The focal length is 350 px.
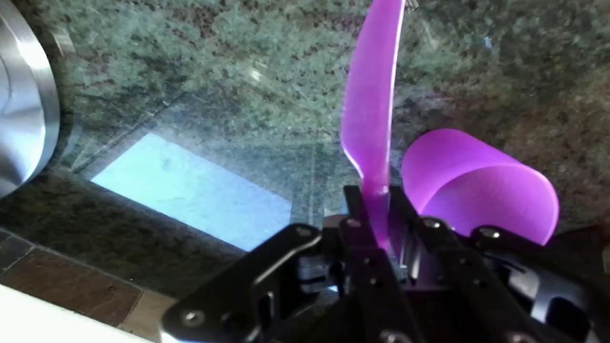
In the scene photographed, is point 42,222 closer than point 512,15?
No

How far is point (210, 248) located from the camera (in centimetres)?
31.2

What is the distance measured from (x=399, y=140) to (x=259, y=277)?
19.1 centimetres

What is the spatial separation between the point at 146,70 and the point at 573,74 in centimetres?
29.2

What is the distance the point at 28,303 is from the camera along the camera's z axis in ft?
0.830

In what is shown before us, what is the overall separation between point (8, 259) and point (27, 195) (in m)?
0.056

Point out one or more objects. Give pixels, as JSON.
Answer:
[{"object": "purple knife", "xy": [369, 105]}]

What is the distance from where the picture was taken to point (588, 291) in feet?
0.304

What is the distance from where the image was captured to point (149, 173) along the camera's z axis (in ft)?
0.916

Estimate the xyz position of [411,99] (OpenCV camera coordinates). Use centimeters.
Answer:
(7.3, -5.2, 24.7)

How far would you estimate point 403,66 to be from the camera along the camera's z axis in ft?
0.779

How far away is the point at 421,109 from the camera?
0.821 ft

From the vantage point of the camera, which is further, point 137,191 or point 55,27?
point 137,191

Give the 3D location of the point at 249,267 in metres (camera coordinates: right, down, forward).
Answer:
(-0.017, 0.027, 0.102)

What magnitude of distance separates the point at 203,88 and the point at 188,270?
0.564 ft

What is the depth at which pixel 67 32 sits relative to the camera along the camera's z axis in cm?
23.4

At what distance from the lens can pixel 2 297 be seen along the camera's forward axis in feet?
0.807

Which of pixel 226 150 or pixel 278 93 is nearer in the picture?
pixel 278 93
